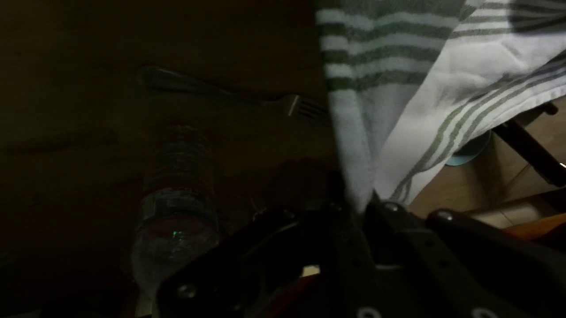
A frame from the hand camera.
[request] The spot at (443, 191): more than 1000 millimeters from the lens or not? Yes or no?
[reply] no
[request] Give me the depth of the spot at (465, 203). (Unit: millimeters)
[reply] The spot at (465, 203) sits about 540 millimeters away.
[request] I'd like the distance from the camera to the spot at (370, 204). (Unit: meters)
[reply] Estimated at 0.135 meters.
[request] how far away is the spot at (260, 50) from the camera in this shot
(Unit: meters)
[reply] About 0.308 meters from the camera.
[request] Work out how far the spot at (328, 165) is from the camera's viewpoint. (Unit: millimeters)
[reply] Somewhere near 417 millimeters.
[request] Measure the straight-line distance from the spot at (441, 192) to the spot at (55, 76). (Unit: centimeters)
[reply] Close to 51.4 centimeters.
